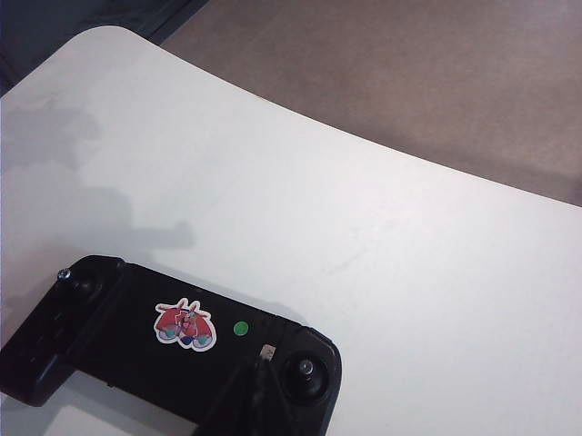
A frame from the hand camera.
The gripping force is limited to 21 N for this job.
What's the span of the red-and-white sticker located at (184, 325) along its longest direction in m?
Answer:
About 0.042 m.
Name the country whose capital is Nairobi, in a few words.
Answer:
Kenya
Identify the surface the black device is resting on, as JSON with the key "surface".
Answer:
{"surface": "white table"}
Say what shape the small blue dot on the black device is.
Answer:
Round, but it's green, not blue.
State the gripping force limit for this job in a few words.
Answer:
21 N
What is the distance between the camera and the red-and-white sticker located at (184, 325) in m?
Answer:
About 0.289 m.
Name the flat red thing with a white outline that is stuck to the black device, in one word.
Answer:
Sticker
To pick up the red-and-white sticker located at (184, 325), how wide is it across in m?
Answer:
About 0.030 m.
